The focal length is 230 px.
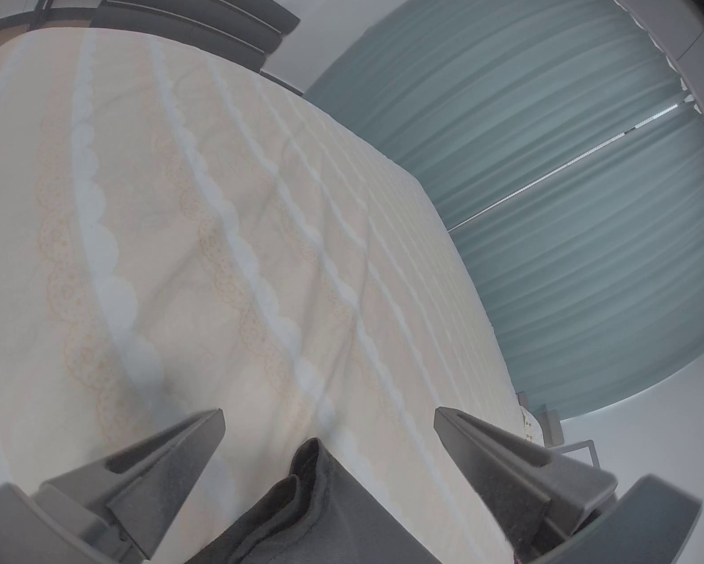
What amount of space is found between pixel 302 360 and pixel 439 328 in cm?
28.9

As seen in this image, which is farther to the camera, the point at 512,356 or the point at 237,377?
the point at 512,356

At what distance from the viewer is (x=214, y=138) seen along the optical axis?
0.525 ft

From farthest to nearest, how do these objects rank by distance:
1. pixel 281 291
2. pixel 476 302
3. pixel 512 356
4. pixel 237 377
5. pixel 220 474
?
pixel 512 356
pixel 476 302
pixel 281 291
pixel 237 377
pixel 220 474

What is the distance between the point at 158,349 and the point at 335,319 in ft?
0.397

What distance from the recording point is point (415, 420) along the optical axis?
0.202 m

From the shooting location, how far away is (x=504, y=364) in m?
1.029

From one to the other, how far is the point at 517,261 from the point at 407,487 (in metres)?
1.549

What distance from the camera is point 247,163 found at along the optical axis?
177mm

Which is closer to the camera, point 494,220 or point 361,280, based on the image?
point 361,280

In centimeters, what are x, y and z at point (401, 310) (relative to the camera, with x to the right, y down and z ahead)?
(5.9, 3.4, 27.6)

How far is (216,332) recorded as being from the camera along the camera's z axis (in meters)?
0.103

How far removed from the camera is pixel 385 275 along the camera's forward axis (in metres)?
0.285

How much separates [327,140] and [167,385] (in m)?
0.414

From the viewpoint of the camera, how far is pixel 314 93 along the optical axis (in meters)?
1.649

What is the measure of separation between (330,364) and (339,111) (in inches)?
79.69

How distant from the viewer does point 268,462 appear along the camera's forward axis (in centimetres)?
9.0

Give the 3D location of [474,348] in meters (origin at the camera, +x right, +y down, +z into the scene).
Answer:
(0.314, 0.164, 0.542)

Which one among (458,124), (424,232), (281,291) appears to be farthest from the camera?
(458,124)

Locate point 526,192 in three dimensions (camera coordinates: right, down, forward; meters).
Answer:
(1.060, -0.553, 1.191)

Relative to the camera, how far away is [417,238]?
1.711ft

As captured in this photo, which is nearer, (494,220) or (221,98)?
(221,98)

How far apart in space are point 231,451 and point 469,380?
1.463 feet
